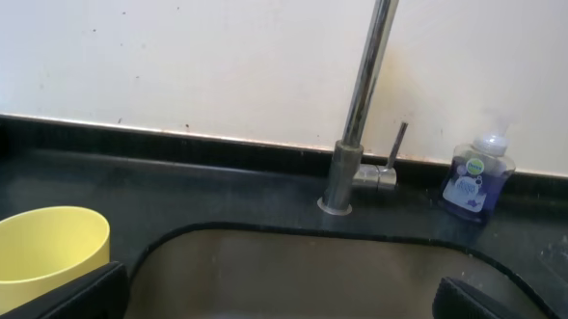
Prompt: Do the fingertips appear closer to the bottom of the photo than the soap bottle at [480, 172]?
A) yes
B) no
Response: A

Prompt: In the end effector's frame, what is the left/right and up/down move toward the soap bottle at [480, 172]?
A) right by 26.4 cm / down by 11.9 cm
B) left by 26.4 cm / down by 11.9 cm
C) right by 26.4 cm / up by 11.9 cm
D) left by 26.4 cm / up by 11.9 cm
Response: A

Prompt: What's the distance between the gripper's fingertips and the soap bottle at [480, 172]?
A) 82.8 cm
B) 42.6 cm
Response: B

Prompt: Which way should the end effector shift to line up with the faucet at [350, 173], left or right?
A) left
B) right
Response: B

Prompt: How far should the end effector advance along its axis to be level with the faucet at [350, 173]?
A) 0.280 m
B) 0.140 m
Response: A

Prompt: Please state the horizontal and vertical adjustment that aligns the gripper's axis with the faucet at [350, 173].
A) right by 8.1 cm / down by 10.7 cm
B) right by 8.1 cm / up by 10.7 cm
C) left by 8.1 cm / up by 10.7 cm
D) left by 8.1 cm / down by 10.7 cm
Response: A

